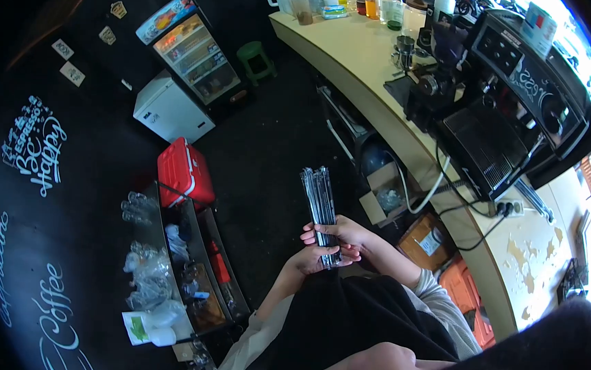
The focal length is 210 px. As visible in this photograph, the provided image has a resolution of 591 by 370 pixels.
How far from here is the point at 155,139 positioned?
226.7 cm

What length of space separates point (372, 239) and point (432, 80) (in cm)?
44.5

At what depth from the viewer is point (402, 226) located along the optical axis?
1292 millimetres

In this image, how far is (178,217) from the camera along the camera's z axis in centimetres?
142.8

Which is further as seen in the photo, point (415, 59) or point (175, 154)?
point (175, 154)

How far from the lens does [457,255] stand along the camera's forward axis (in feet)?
2.85

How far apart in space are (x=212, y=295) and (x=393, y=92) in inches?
59.05

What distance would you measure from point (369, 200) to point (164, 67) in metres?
2.11

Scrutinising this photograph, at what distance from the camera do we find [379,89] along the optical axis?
70.0 cm

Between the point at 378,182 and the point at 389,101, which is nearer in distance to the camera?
the point at 389,101

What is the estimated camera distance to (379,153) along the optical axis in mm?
1185

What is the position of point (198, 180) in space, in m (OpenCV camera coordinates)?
(-0.810, -0.043, 1.623)

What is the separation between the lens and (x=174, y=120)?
1863 mm

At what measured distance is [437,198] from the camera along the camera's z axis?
0.63 metres

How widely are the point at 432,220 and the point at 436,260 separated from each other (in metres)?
0.23

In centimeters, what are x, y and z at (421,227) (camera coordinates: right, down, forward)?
(71.4, 23.5, 102.6)

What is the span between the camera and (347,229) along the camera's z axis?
41.8cm

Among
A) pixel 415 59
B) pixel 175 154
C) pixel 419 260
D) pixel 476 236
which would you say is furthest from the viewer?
pixel 175 154

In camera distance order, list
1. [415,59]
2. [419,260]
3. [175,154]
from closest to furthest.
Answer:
[415,59] < [419,260] < [175,154]

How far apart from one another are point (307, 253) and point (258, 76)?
7.648ft

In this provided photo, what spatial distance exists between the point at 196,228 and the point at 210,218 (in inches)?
12.57

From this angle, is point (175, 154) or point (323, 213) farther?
point (175, 154)

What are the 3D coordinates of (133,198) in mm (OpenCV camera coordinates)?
(-1042, 64, 1060)
